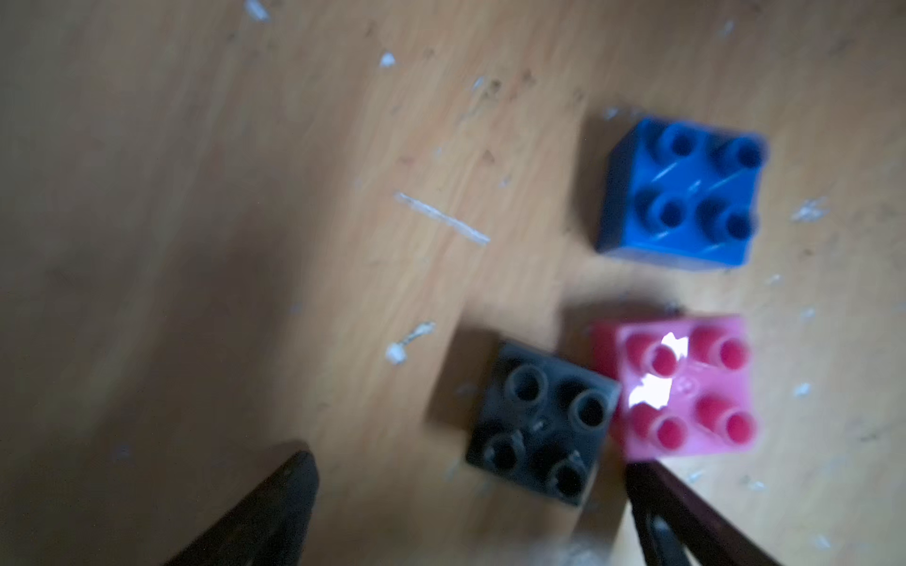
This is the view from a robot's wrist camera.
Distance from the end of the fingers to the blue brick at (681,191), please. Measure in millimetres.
Distance is 92 millimetres.

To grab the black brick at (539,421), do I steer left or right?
Right.

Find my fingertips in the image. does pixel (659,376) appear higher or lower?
In the image, pixel (659,376) appears higher than the fingertips.

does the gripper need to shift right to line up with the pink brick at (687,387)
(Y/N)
Y

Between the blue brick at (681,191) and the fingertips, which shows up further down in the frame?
The fingertips are further down in the frame.

